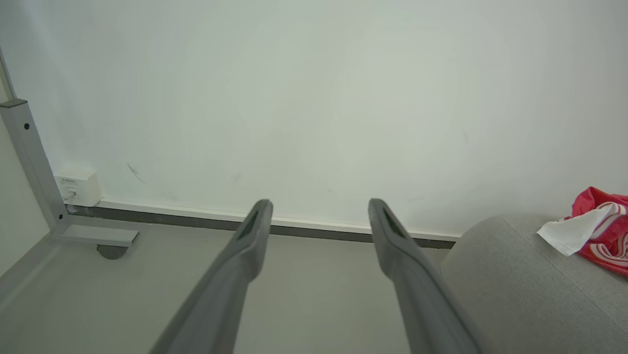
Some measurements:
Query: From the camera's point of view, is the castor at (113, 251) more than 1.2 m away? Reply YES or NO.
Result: NO
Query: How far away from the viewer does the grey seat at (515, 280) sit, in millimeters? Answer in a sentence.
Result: In this image, the depth of the grey seat at (515, 280) is roughly 452 mm.
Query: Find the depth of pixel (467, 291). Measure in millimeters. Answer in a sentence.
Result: Relative to the camera, pixel (467, 291) sits at a depth of 550 mm.
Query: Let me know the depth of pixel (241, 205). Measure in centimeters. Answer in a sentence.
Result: From where the picture was taken, pixel (241, 205) is about 72.5 cm away.
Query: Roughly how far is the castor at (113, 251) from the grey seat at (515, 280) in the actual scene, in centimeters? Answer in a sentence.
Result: Measured in 3D, the distance from the castor at (113, 251) to the grey seat at (515, 280) is 90.7 cm.
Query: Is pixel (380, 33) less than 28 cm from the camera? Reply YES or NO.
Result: NO
